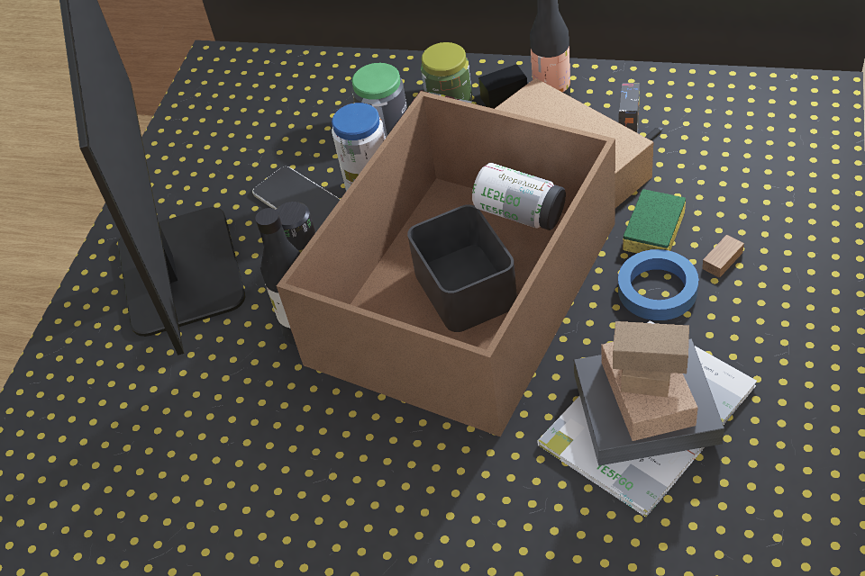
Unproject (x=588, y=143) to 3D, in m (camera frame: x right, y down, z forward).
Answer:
(0.215, -0.199, 1.567)

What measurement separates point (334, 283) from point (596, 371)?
0.380 metres

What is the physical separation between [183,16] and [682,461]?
6.033 feet

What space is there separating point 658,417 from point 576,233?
11.22 inches

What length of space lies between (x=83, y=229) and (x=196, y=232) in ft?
3.750

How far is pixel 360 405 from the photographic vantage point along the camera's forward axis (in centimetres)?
152.0

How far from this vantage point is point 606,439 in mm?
1387

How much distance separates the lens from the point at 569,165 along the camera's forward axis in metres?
1.617

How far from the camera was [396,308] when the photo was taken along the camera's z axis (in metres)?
1.618

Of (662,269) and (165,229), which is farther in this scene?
(165,229)

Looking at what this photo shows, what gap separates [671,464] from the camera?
4.575 feet

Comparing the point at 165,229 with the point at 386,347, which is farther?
the point at 165,229

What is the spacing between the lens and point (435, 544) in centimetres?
137.5

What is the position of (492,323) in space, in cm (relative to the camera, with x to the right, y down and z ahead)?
(8.3, 4.9, 158.0)

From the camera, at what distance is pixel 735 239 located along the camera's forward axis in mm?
1606

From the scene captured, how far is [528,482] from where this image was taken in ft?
4.641

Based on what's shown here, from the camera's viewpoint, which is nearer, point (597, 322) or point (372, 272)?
point (597, 322)

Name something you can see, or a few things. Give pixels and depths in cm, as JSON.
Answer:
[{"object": "block", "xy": [501, 85], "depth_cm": 184.2}, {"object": "jar", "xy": [518, 196], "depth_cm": 155.0}]
